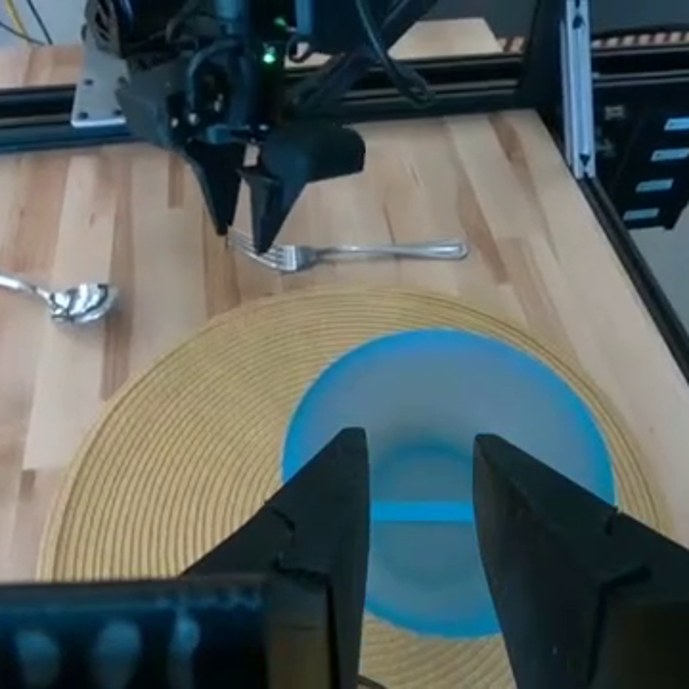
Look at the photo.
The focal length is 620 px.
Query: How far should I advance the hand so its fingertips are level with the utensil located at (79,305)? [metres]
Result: 0.327 m
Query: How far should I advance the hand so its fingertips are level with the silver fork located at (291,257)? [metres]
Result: 0.388 m
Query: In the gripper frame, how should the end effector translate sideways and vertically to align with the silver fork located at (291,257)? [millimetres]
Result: left 74 mm / down 43 mm
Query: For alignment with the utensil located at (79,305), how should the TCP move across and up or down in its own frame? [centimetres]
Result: left 21.9 cm / down 6.5 cm
